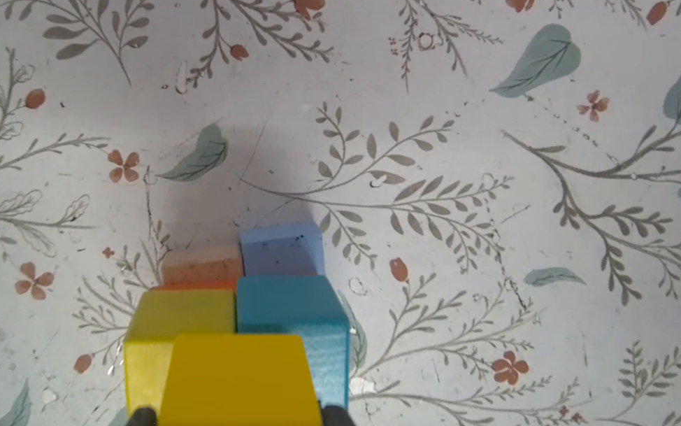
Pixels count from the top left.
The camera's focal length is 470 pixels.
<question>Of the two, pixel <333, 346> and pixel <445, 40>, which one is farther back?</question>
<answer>pixel <445, 40></answer>
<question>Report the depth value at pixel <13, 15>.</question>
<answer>approx. 0.141 meters</answer>
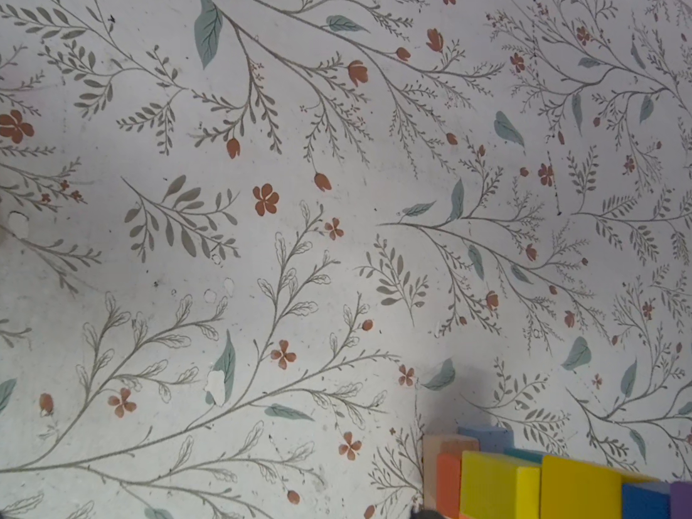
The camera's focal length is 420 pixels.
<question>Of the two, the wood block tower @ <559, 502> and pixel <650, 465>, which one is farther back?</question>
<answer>pixel <650, 465></answer>
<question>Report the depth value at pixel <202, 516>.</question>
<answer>approx. 0.185 meters</answer>
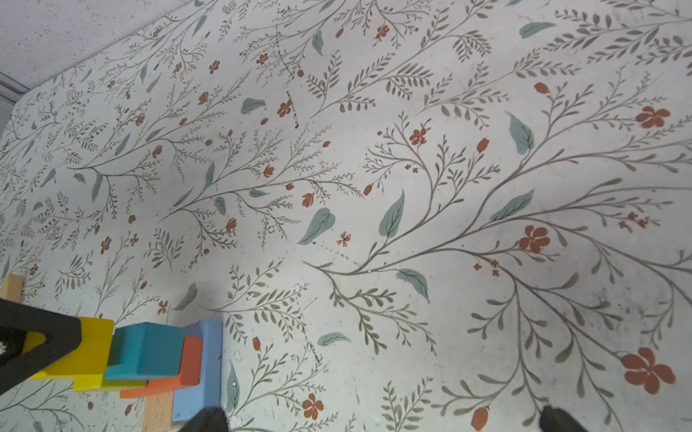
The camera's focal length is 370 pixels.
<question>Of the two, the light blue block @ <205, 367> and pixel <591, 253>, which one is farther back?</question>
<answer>the light blue block @ <205, 367></answer>
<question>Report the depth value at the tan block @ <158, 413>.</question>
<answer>approx. 0.268 meters</answer>
